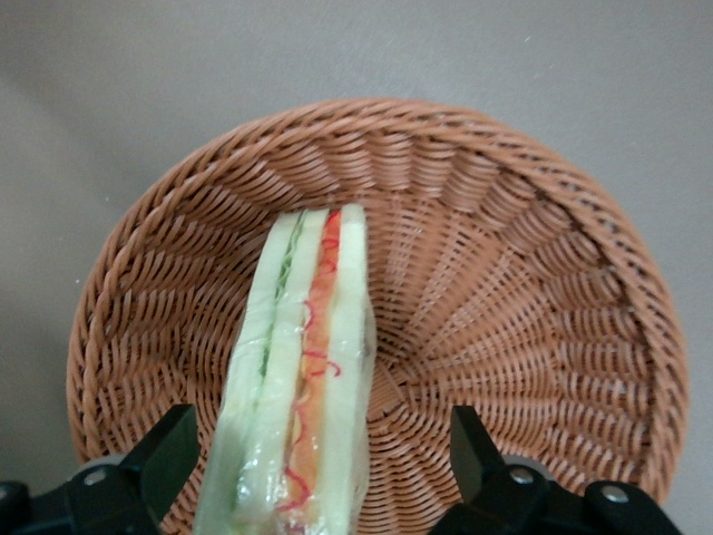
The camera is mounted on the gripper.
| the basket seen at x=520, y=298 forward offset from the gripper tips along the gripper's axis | 0.075 m |
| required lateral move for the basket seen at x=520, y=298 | Right |
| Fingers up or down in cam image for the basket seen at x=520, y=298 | Up |
